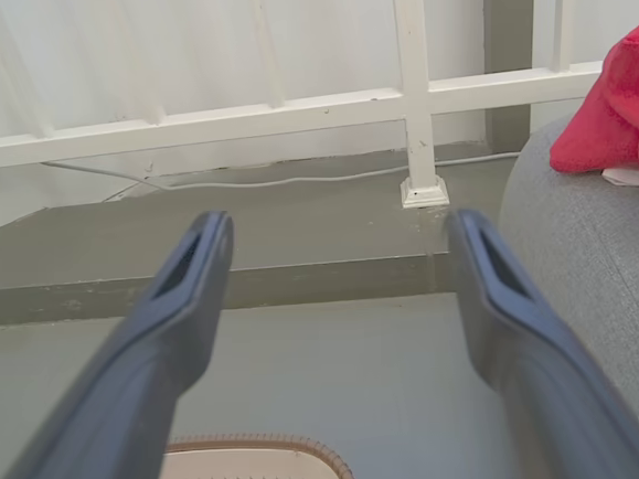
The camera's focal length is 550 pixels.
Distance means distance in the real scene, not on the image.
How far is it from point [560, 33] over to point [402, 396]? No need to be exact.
0.52 m
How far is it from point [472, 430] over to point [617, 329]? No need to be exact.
0.34 m
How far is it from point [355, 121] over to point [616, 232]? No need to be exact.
0.49 m
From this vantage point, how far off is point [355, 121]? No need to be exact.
0.79 m
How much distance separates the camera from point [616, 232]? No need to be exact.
0.35 m
